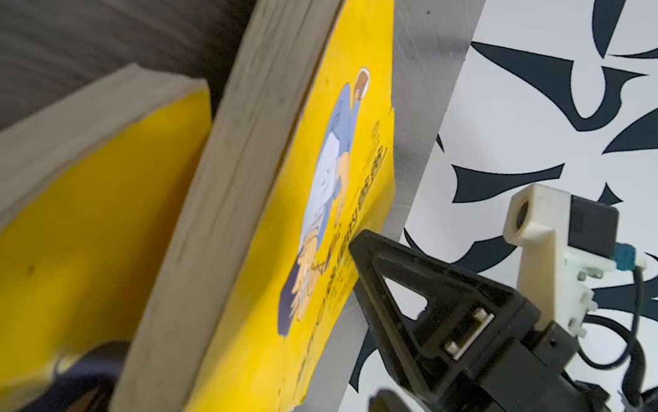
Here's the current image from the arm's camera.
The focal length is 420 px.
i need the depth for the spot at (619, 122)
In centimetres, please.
The distance from the camera to the spot at (619, 122) is 50.4 cm.
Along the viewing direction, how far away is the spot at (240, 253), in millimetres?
The depth of the spot at (240, 253) is 78 mm.
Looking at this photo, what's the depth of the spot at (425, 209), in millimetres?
Along the camera's viewing axis, the spot at (425, 209) is 554 mm out.
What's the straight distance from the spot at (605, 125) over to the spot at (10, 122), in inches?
Measured in 3D, the distance from the spot at (605, 125) to the spot at (10, 122) is 22.3 in.
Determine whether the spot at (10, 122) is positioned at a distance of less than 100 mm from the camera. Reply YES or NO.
YES
